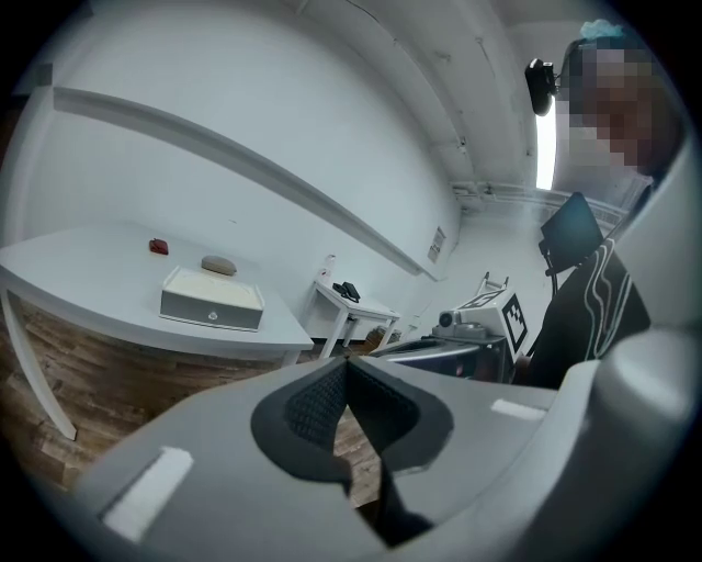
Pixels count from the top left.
> Where along the depth axis is the box at (212, 299), counting from the camera?
about 0.31m
> What's the distance to point (460, 160) from the camera position?
about 1.85m
> Point (403, 192) is how far from the box at (212, 299)?
about 2.04m
> How far back from the lens is point (403, 192)?
about 1.77m
> What's the depth to point (231, 314)?
about 0.35m
> Depth of point (246, 259) from the viewer?
about 1.13m
